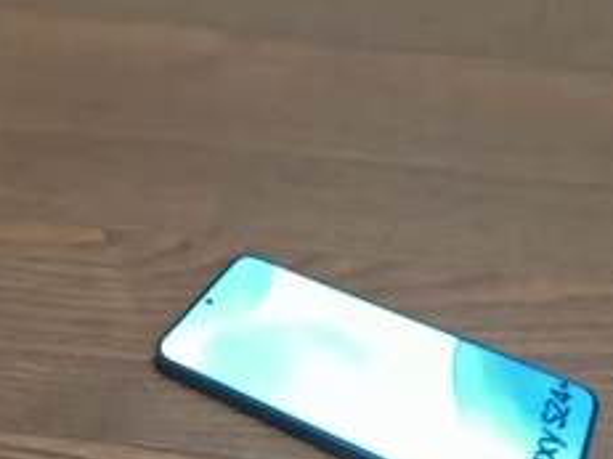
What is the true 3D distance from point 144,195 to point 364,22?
0.253 metres.
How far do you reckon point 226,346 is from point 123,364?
0.041 metres.
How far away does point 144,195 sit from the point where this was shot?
0.432 metres.
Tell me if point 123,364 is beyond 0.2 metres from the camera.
Yep.
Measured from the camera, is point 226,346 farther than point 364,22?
Nope.
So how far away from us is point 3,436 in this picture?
0.305 metres.
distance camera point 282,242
0.411 metres.
